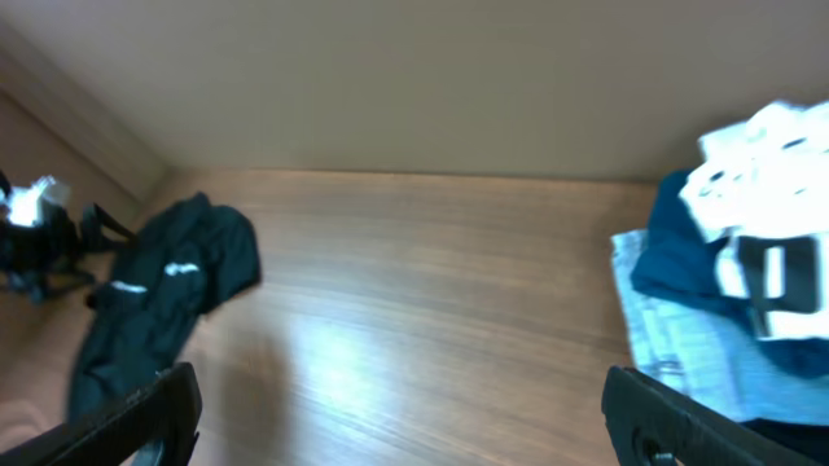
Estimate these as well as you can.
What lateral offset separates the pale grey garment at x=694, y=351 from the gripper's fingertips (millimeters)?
Right 245 mm

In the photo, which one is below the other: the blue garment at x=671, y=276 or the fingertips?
The fingertips

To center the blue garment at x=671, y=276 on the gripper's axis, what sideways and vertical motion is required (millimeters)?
Right 240 mm, then down 127 mm

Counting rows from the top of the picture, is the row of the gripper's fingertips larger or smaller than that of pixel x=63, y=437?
Smaller

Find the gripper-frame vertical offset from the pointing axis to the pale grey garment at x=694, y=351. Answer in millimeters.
Down 173 mm

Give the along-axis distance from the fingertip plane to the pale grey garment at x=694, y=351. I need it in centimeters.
21.5 cm

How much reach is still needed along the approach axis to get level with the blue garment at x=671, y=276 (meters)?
0.264 m

